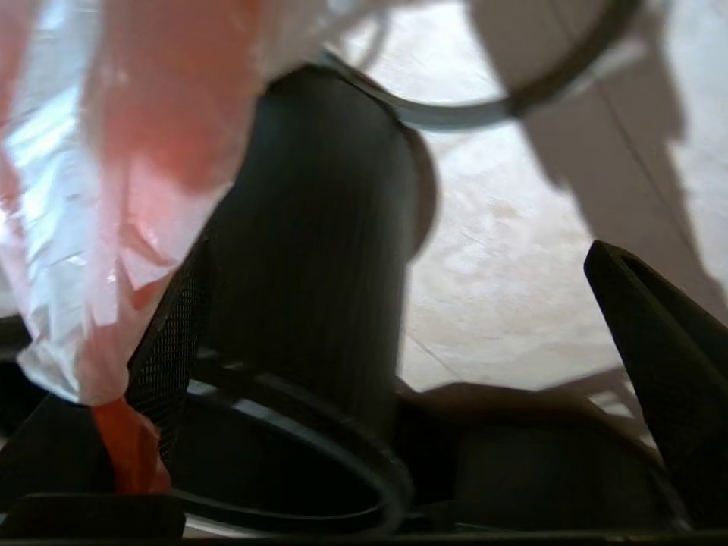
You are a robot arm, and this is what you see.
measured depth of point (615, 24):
34 centimetres
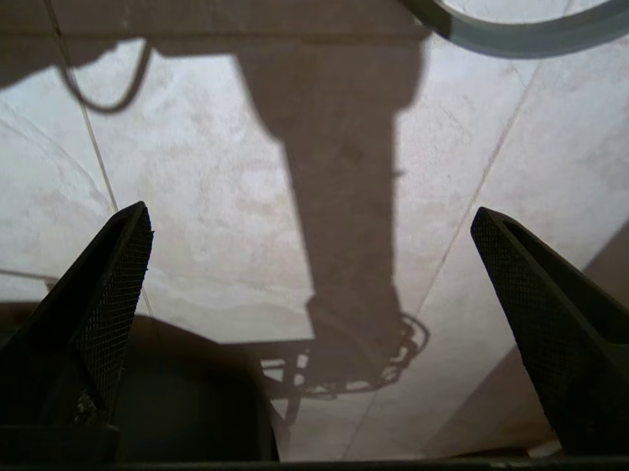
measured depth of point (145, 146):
30 centimetres
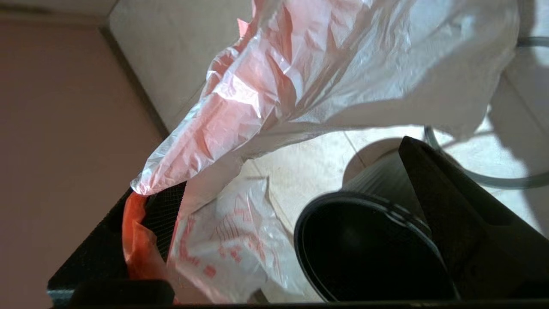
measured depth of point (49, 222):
70 centimetres
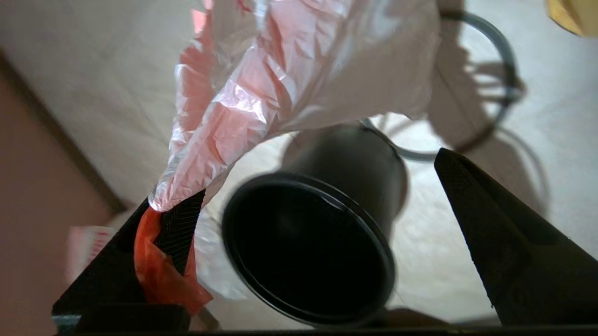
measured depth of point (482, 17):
46 centimetres
